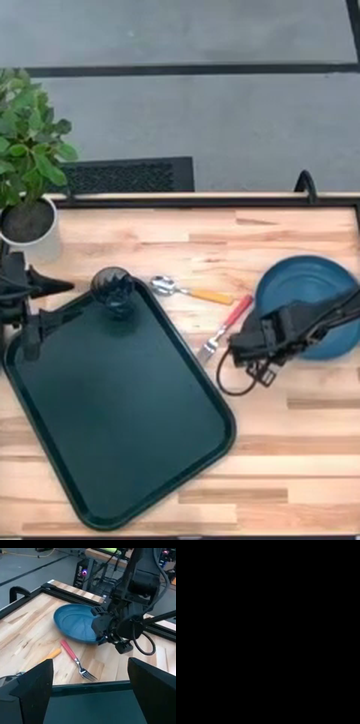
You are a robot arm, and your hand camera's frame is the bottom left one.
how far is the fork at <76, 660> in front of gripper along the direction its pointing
About 34.8 cm, forward only.

